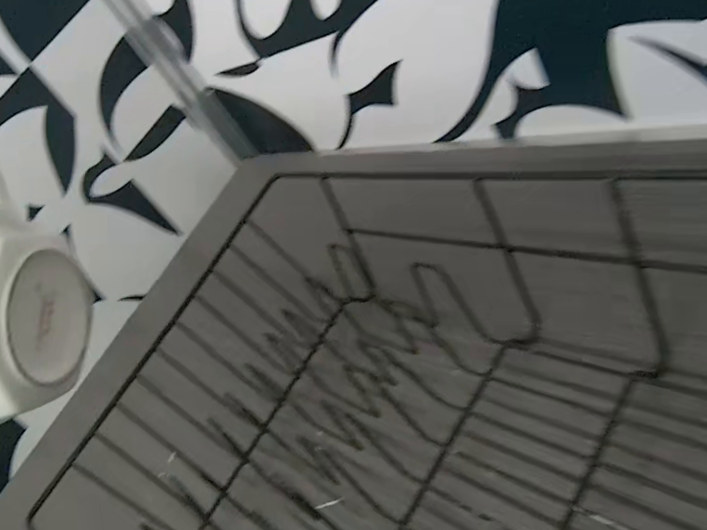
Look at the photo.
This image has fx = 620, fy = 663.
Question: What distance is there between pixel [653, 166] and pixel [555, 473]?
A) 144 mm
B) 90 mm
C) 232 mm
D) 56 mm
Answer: C)

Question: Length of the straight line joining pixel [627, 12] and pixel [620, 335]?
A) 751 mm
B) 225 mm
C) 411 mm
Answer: B)

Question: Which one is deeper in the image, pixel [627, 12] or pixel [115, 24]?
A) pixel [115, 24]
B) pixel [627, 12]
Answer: A)

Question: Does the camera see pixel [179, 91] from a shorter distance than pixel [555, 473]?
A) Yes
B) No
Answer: B)

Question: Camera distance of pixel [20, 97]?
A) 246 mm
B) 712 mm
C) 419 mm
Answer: B)

